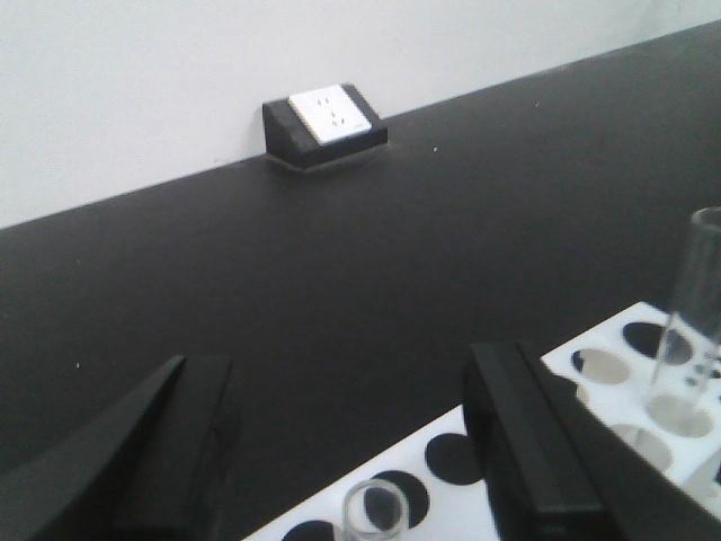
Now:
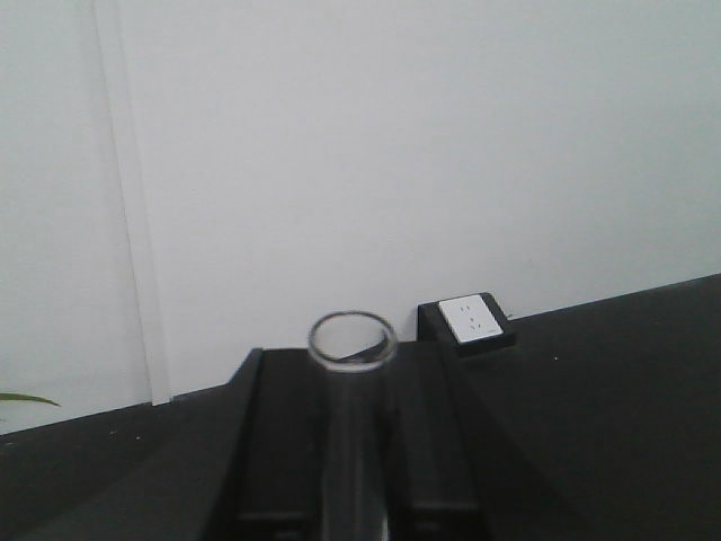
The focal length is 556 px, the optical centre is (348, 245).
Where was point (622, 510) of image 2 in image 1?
[544, 291]
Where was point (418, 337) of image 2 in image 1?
[268, 147]
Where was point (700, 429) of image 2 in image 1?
[608, 196]
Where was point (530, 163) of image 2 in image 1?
out of view
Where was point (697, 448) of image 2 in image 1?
[611, 213]
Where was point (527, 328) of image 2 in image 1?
[399, 125]
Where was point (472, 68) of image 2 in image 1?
out of view
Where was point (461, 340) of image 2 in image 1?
[321, 140]
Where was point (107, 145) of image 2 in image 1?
out of view
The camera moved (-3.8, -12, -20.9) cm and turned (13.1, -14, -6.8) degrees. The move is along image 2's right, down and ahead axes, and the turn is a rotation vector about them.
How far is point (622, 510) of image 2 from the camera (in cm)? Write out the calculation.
In image 1: (544, 291)
Lens distortion: small
With the camera's turn undone = (544, 291) rotated by (-13.1, 14, 6.8) degrees = (715, 477)
Shift in x = 715 − 622 = 93 px
Pixels from centre = 715 − 348 = 367 px
Depth = (focal length × move right − pixels from centre × move ahead) ÷ shift = (556 × (-3.8) − 367 × (-20.9)) ÷ 93 = (-2112.8 − (-7670.3)) ÷ 93 = 5557.5 ÷ 93 = 59.8 cm
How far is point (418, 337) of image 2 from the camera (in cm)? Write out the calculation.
In image 1: (268, 147)
Lens distortion: small
With the camera's turn undone = (268, 147) rotated by (-13.1, 14, 6.8) degrees = (409, 275)
Shift in y = 275 − 337 = -62 px
Pixels from centre = 275 − 245 = 30 px
Depth = (focal length × move down − pixels from centre × move ahead) ÷ shift = (556 × (-12) − 30 × (-20.9)) ÷ (-62) = (-6672 − (-627)) ÷ (-62) = -6045 ÷ (-62) = 97.5 cm
